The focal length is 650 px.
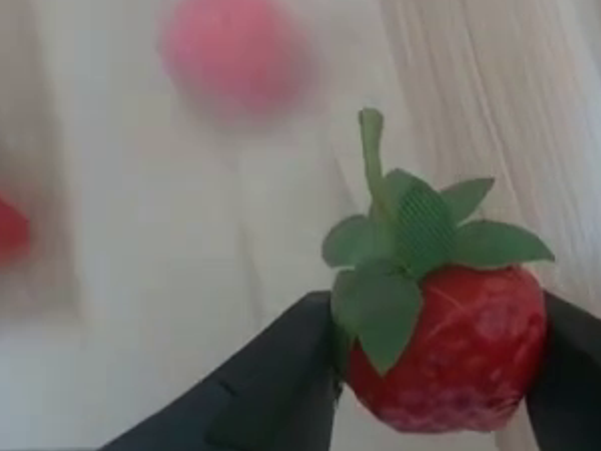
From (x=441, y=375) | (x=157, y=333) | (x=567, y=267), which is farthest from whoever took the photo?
(x=157, y=333)

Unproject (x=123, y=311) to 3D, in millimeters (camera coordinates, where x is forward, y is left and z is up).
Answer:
(163, 42, -21)

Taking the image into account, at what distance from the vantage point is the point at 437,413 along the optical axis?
0.085m

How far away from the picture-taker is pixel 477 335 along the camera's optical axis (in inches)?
3.23

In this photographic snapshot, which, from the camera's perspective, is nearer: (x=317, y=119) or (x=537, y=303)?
(x=537, y=303)

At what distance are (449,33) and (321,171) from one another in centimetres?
4.5

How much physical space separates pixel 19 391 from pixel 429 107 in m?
0.121

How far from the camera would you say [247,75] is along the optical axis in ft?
0.468

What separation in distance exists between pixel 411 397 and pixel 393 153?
0.078 metres

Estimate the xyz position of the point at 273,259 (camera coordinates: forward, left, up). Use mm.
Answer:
(156, 6, -8)

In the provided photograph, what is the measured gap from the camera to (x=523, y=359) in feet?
0.279

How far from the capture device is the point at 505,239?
0.092 m

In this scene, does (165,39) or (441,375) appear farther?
(165,39)

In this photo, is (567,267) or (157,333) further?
(157,333)

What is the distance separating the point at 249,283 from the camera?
0.514ft

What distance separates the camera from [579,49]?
14.4 cm

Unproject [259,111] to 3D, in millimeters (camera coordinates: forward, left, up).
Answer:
(153, 9, 27)

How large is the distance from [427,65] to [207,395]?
10.7 cm

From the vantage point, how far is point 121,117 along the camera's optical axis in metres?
0.170

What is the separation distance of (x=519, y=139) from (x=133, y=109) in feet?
0.316

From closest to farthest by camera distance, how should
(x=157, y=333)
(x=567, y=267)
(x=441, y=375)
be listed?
(x=441, y=375) < (x=567, y=267) < (x=157, y=333)

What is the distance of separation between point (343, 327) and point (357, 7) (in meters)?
0.096

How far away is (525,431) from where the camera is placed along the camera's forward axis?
0.137 metres
